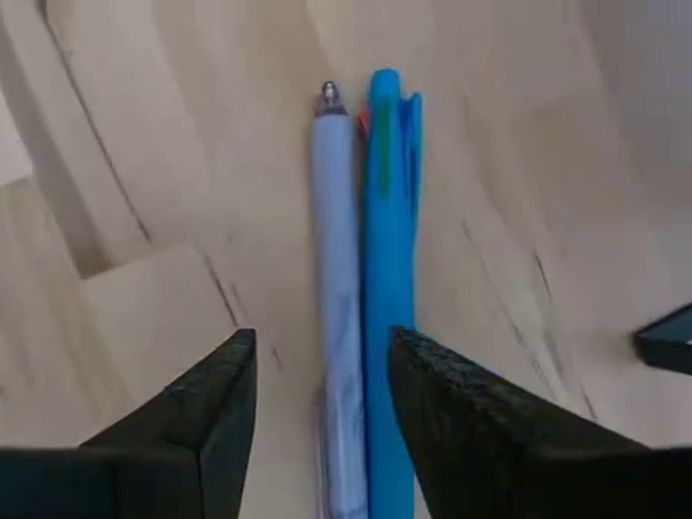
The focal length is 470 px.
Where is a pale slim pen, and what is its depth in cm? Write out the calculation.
Location: (335, 130)
Edges: (320, 303), (357, 301)
Apparent span = √((357 − 320)² + (303 − 301)²) = 37 px
Actual span ≈ 1.0 cm
Distance = focal length × actual span / apparent span = 470 × 1.0 / 37 = 12.7 cm
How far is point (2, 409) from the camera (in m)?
0.124
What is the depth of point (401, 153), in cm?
13.3
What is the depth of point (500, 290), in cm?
14.7
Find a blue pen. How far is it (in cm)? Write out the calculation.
Location: (396, 115)
Edges: (364, 296), (414, 297)
Apparent span = √((414 − 364)² + (297 − 296)²) = 50 px
Actual span ≈ 1.4 cm
Distance = focal length × actual span / apparent span = 470 × 1.4 / 50 = 13.2 cm
